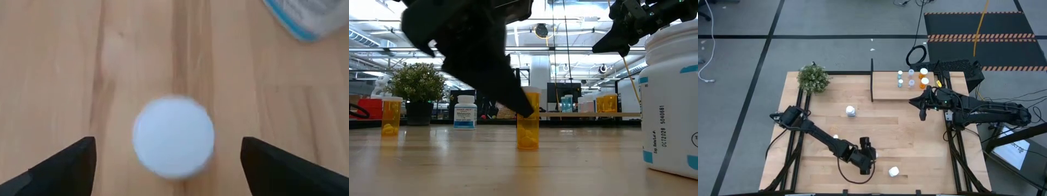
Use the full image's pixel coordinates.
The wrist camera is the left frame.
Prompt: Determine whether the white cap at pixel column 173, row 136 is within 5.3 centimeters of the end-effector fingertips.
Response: Yes.

